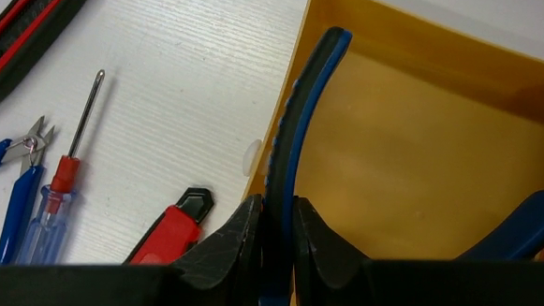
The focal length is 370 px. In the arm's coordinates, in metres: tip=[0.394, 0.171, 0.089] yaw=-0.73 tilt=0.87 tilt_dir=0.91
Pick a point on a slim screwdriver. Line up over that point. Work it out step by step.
Slim screwdriver: at (46, 234)
Where the gripper would land: (276, 204)
Gap right in the image ≈ -0.156 m
Gap up in the image ≈ -0.031 m
Image right, in the arm's axes = (cos(yaw), sin(yaw)) = (cos(-0.73), sin(-0.73)) = (0.745, -0.667)
Image up, in the arm's axes = (-sin(yaw), cos(yaw)) = (0.667, 0.745)
Move = gap right × image right + gap up × image up = -0.156 × (0.745, -0.667) + (-0.031) × (0.667, 0.745) = (-0.137, 0.081) m
Goal = tip + move = (0.394, 0.171) + (-0.137, 0.081) = (0.257, 0.252) m
Distance to move = √((-0.137)² + 0.081²) = 0.159 m
Already lined up (within 0.02 m)? 0.159 ≥ 0.02, so no
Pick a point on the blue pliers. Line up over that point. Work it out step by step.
Blue pliers: at (29, 147)
Where the gripper would land: (276, 204)
Gap right in the image ≈ -0.175 m
Gap up in the image ≈ 0.026 m
Image right, in the arm's axes = (cos(yaw), sin(yaw)) = (cos(-0.73), sin(-0.73)) = (0.745, -0.667)
Image up, in the arm's axes = (-sin(yaw), cos(yaw)) = (0.667, 0.745)
Move = gap right × image right + gap up × image up = -0.175 × (0.745, -0.667) + 0.026 × (0.667, 0.745) = (-0.113, 0.136) m
Goal = tip + move = (0.394, 0.171) + (-0.113, 0.136) = (0.281, 0.307) m
Distance to move = √((-0.113)² + 0.136²) = 0.177 m
Already lined up (within 0.02 m)? 0.177 ≥ 0.02, so no
